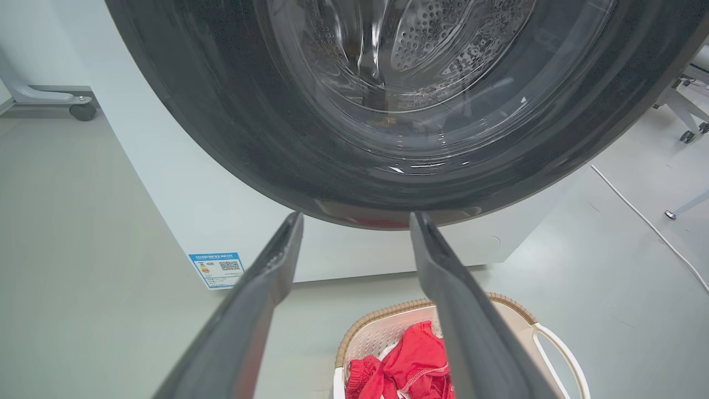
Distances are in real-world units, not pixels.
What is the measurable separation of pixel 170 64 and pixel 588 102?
389 millimetres

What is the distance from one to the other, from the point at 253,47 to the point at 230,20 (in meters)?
0.03

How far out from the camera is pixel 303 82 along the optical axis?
259mm

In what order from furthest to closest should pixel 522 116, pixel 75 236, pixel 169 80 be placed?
1. pixel 75 236
2. pixel 522 116
3. pixel 169 80

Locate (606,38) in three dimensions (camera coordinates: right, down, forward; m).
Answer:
(0.233, -0.160, 0.236)

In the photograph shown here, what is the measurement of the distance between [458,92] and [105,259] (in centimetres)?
61.3

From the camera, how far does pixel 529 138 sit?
1.004 ft

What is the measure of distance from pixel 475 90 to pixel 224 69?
0.853 ft

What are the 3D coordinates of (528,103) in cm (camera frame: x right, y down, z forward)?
(19.1, -11.9, 29.2)

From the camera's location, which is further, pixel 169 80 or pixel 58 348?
pixel 58 348

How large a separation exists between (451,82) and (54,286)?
0.66m

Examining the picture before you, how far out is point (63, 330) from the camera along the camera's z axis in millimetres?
380

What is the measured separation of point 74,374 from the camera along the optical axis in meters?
0.35

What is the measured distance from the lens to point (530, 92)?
28.7 centimetres

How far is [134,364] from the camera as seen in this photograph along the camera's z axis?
37.6 cm

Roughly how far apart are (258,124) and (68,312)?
44.7cm

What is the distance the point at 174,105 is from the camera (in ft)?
0.74

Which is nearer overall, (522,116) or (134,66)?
(134,66)

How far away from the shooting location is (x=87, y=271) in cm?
43.7

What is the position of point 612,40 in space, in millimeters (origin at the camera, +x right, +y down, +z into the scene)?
(239, -159, 235)

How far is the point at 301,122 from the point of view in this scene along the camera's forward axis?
27.5cm

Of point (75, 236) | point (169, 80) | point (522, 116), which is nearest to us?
point (169, 80)

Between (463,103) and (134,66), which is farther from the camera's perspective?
(463,103)
